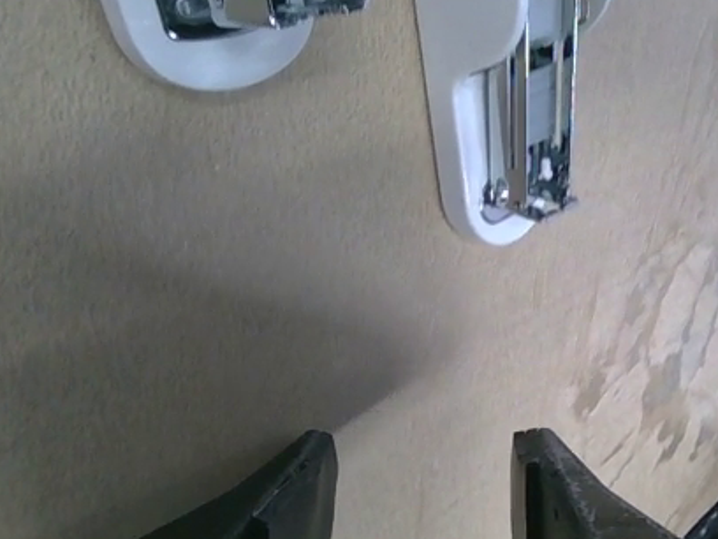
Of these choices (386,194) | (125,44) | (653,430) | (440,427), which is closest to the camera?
(125,44)

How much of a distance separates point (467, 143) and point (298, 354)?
52 mm

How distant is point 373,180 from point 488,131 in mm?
25

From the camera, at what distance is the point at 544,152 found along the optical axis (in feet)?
0.481

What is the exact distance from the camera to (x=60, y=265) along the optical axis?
115 millimetres

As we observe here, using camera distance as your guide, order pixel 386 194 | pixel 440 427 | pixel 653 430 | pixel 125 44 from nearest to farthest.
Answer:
pixel 125 44 < pixel 386 194 < pixel 440 427 < pixel 653 430

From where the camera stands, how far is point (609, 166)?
193mm

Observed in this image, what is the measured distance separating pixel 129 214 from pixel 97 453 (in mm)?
38

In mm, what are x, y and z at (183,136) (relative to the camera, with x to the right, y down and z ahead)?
(-26, -20, 121)

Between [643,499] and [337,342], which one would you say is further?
[643,499]

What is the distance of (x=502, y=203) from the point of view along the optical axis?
15.5cm

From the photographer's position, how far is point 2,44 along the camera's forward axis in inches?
4.10

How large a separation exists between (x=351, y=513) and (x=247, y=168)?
80mm

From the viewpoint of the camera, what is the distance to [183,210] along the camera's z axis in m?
0.124

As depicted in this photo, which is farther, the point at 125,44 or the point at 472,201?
the point at 472,201

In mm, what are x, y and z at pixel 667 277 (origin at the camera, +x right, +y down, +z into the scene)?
(98, 2, 228)

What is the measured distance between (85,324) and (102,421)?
16 mm

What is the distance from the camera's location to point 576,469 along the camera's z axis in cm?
11.4

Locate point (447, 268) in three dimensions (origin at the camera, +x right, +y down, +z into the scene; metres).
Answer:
(0.020, 0.000, 0.164)

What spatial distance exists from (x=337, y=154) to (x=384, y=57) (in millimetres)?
20

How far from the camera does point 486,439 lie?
0.616 ft

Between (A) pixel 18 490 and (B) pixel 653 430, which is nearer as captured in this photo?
(A) pixel 18 490

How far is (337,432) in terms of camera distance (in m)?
0.156
